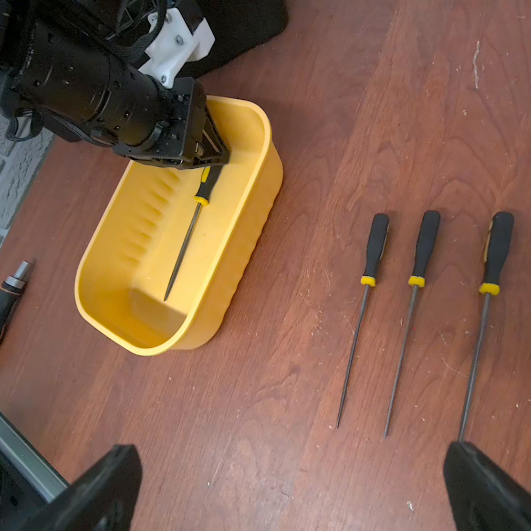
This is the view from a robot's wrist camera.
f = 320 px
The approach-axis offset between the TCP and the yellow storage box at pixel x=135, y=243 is 296 mm.
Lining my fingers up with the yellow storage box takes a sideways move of 192 mm to the left.
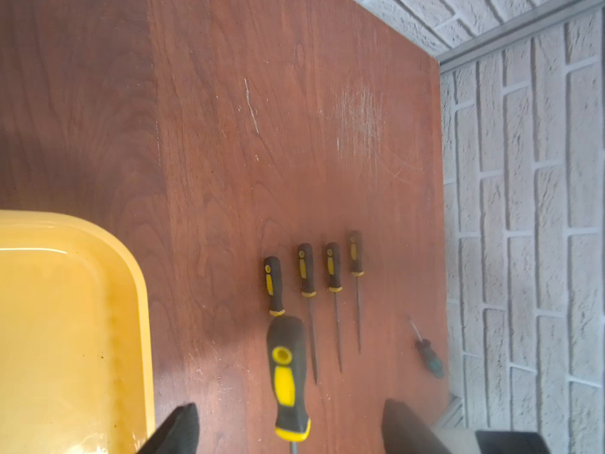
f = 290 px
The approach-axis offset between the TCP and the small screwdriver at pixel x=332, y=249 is 276 mm.
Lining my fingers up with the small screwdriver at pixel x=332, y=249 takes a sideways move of 51 mm to the right.
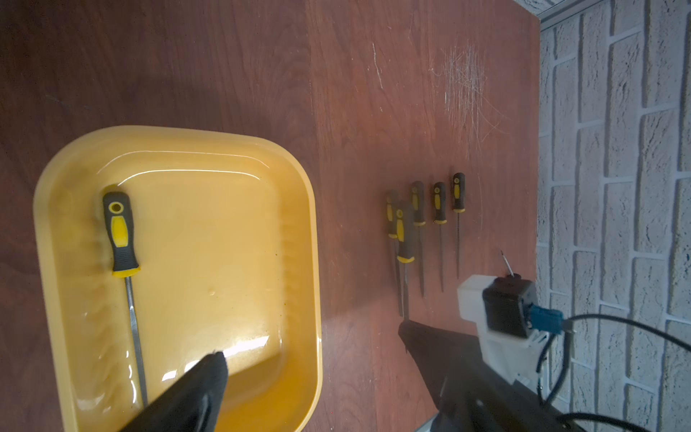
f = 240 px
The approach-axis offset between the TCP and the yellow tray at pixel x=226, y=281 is 125 mm.
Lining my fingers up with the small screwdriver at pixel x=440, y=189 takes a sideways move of 155 mm to the right.
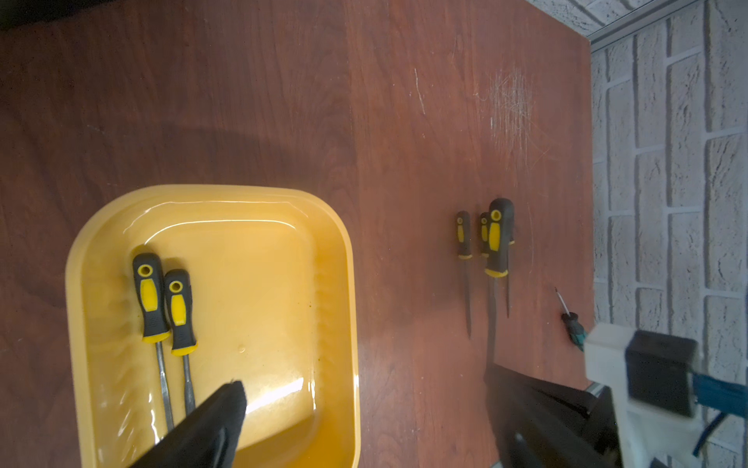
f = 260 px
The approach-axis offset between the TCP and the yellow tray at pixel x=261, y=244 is 150 mm.
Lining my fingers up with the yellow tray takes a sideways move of 99 mm to the left.
